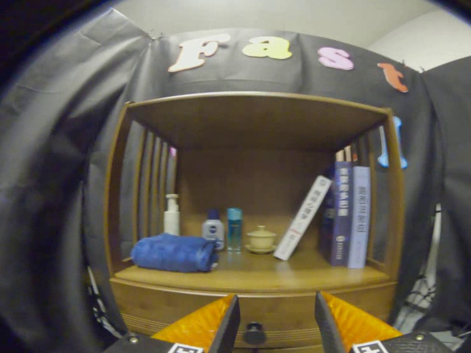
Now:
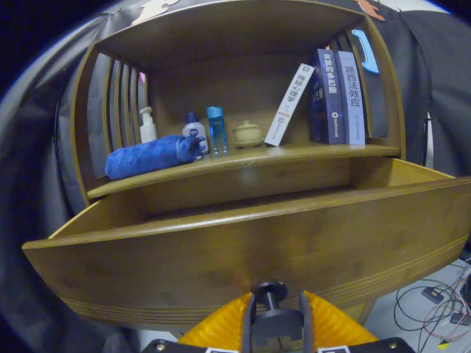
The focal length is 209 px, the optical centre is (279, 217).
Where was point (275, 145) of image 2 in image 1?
[283, 259]
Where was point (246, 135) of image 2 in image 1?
[259, 243]
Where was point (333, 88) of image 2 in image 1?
[344, 210]
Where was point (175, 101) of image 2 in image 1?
[201, 186]
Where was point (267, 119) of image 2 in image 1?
[281, 226]
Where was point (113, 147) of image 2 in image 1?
[139, 232]
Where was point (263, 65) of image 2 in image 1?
[285, 165]
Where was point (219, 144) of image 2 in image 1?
[234, 245]
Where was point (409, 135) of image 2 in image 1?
[416, 230]
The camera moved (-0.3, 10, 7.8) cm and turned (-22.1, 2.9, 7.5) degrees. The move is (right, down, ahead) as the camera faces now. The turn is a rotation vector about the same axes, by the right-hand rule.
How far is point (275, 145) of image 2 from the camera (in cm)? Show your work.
Same point in image 1: (283, 259)
Lens distortion: too large to triangulate
Depth by eye ≈ 44.7 cm
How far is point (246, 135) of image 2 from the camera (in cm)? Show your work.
Same point in image 1: (259, 243)
Lens distortion: too large to triangulate
Depth by eye ≈ 48.4 cm
